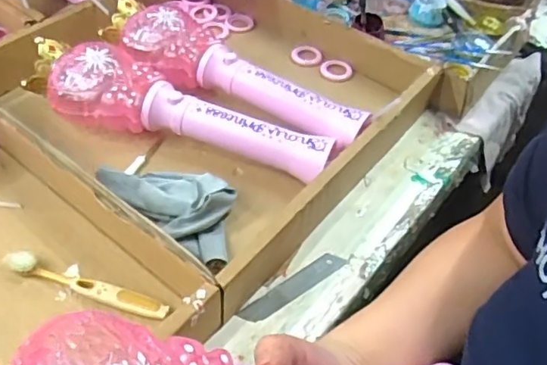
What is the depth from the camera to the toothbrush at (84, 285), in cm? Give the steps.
Opposite edges: (5, 256), (167, 315)
Real size across the line of sight ≈ 13.4 cm
Size in the image = √((167 - 5)² + (315 - 256)²) = 172 px
Focal length ≈ 540 px
Distance from the camera = focal length · real size / size in the image = 540 · 13.4 / 172 = 42.1 cm
